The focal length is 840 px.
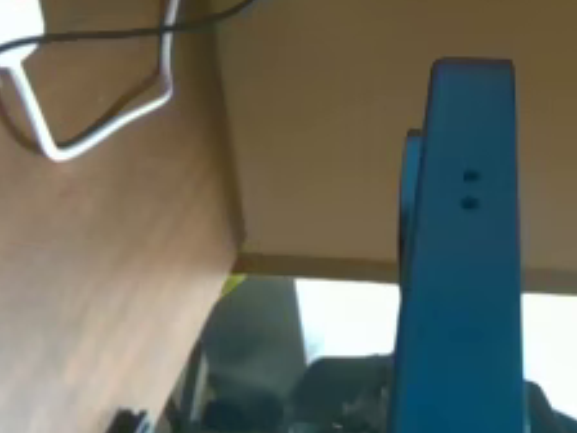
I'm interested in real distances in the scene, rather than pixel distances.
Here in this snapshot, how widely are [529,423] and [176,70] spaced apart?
2.598 ft

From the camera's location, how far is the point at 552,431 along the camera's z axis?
0.079 m

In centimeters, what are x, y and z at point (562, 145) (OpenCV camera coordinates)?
(30.1, -7.6, 88.5)

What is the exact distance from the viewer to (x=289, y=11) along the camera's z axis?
0.905 meters

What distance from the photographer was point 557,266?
968 mm

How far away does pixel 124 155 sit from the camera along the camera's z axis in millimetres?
751

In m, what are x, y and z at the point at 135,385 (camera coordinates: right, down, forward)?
(-0.126, 0.144, 0.791)

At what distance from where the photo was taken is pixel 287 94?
959 mm

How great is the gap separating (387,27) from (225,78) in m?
0.202

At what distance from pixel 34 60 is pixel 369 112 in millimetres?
418

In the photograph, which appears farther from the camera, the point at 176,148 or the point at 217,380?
the point at 217,380

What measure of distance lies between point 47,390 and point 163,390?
0.212 m

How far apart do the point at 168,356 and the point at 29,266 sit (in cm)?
26.3

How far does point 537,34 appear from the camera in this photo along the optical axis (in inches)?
32.63

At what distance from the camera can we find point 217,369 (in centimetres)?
292.1

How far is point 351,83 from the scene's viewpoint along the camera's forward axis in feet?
3.041

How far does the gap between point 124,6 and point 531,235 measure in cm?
51.7

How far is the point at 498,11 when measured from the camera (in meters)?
0.830

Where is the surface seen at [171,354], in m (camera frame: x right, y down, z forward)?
(-0.106, 0.130, 0.863)
